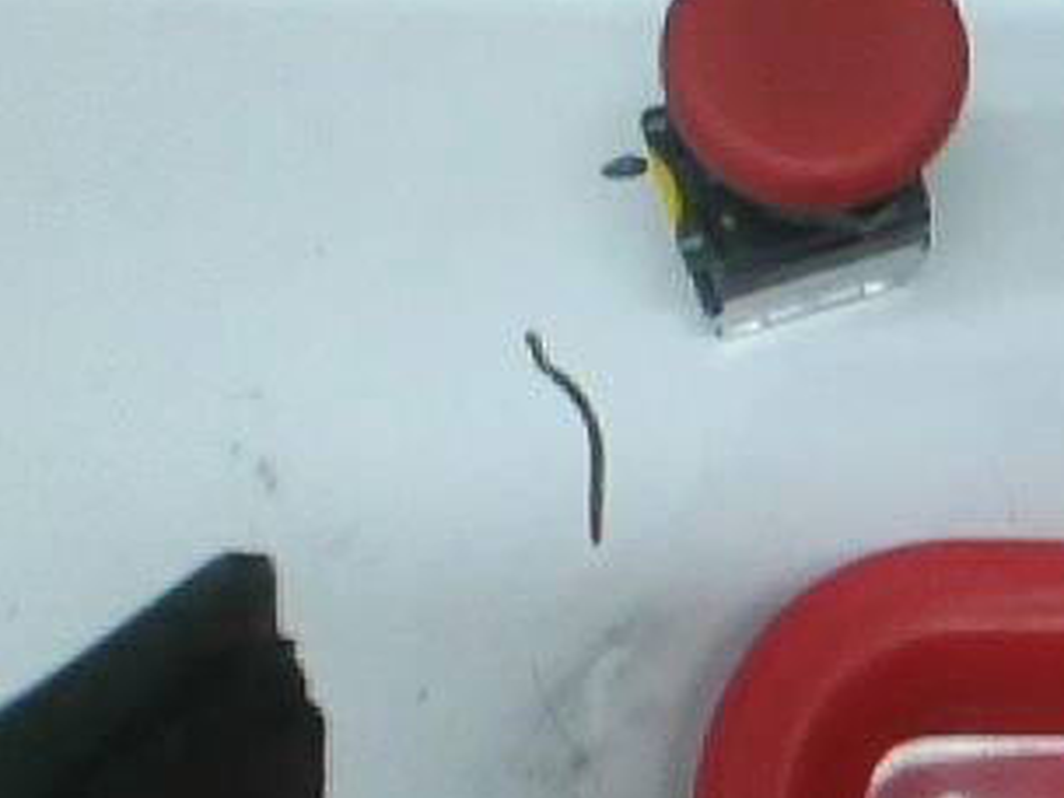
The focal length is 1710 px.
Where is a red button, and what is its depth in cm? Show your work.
Location: (817, 40)
Edge pixels: (663, 61), (967, 61)
Apparent span = 967 - 663 = 304 px
Actual span: about 3.8 cm
Distance from the camera = focal length * actual span / apparent span = 1710 * 3.8 / 304 = 21.4 cm
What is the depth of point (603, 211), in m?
0.281
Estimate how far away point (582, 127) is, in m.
0.286
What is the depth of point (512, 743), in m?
0.255
